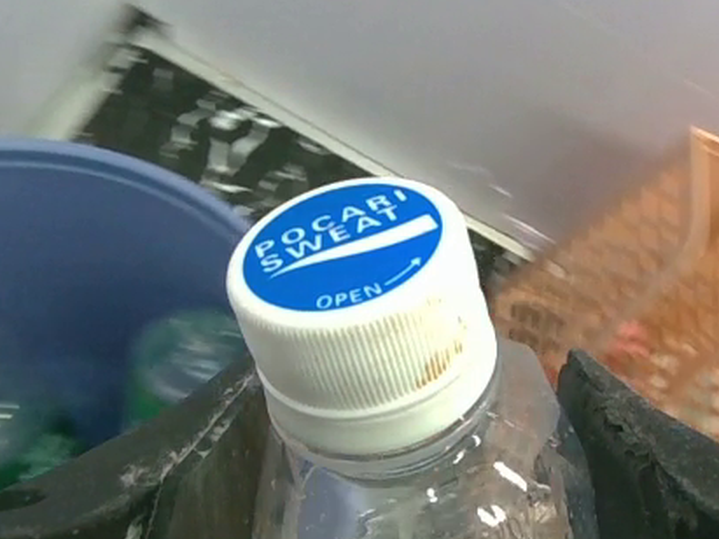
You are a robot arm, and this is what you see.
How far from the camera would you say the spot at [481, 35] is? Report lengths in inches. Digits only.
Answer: 22
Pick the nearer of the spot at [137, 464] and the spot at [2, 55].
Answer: spot at [137, 464]
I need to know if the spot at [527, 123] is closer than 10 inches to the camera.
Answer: No
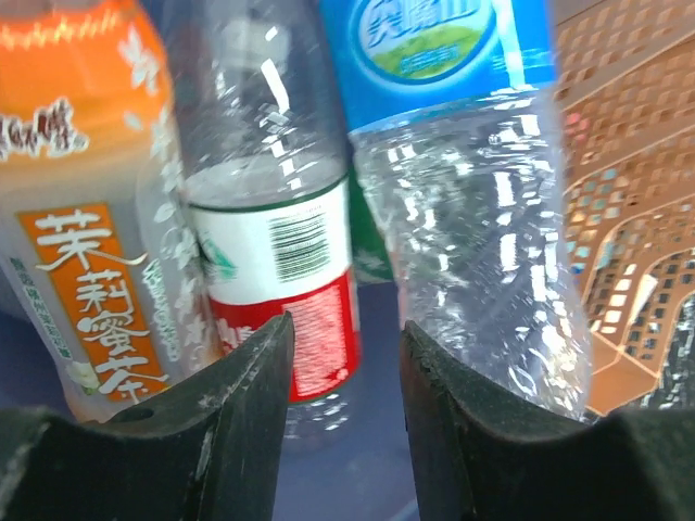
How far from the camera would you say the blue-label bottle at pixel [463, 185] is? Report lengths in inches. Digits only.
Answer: 6
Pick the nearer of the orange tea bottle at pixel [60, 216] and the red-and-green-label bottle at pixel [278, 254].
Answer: orange tea bottle
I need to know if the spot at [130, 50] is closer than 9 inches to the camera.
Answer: Yes
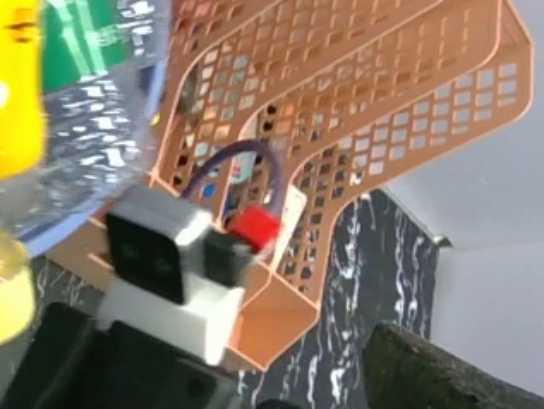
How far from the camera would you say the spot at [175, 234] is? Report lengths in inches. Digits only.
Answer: 12
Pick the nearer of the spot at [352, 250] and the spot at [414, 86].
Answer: spot at [414, 86]
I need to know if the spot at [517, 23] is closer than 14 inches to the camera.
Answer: No
